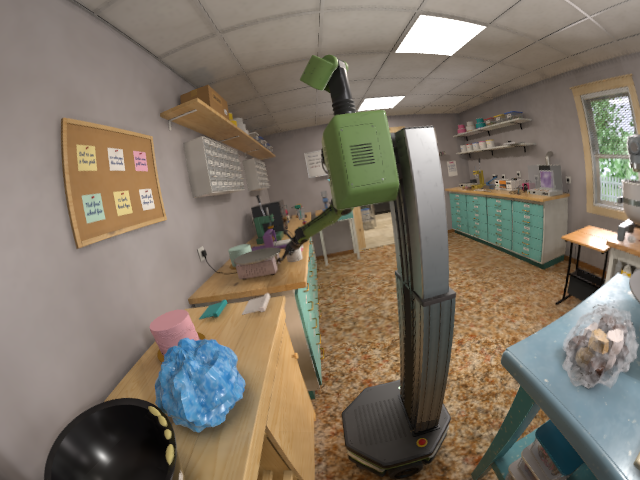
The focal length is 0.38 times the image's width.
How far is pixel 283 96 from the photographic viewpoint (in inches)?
90.63

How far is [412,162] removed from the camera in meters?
0.55

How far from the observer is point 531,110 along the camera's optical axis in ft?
6.88

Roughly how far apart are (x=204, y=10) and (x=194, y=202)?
1.18 metres

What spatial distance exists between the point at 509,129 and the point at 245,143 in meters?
3.76

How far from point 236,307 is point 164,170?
2.787 ft

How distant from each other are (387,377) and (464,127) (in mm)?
4356

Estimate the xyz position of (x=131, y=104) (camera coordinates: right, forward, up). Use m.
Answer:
(-0.921, 0.814, 0.662)

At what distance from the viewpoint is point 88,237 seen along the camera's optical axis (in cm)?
57.0

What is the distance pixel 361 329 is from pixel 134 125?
7.383ft

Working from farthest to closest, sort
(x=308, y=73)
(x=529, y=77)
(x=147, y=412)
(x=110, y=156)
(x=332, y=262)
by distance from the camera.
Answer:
(x=332, y=262) > (x=529, y=77) > (x=110, y=156) > (x=308, y=73) > (x=147, y=412)

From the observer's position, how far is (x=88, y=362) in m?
0.45

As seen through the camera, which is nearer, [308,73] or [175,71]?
[308,73]

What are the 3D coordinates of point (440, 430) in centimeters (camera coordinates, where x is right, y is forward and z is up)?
(52.9, 75.3, -83.7)

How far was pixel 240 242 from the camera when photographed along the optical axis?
7.482 ft

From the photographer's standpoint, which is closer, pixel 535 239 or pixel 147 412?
pixel 147 412

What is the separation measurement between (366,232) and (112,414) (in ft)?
18.81

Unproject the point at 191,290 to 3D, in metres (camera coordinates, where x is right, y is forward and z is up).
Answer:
(-0.733, 1.246, -0.288)

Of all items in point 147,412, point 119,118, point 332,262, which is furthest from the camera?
point 332,262

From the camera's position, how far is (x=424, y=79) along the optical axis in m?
2.17

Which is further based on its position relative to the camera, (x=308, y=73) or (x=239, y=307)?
(x=239, y=307)

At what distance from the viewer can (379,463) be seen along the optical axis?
2.238ft

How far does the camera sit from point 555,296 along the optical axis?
1574 millimetres
